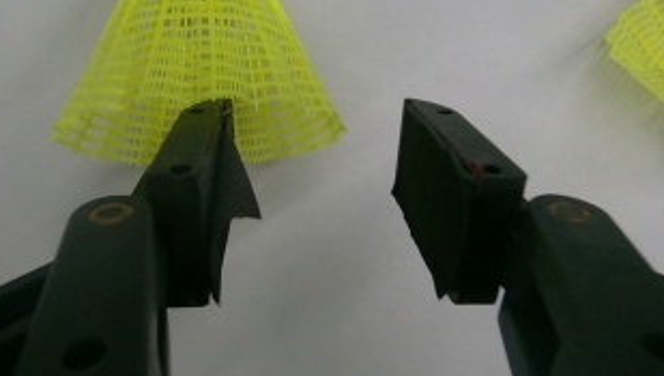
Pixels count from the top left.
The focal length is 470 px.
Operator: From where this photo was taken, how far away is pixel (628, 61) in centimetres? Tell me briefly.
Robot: Around 16.4 cm.
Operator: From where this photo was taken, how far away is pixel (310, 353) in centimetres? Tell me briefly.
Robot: Around 15.7 cm.
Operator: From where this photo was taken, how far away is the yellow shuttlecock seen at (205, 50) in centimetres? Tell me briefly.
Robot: Around 8.5 cm.
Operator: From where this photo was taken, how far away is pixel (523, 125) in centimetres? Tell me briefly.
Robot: Around 16.7 cm.
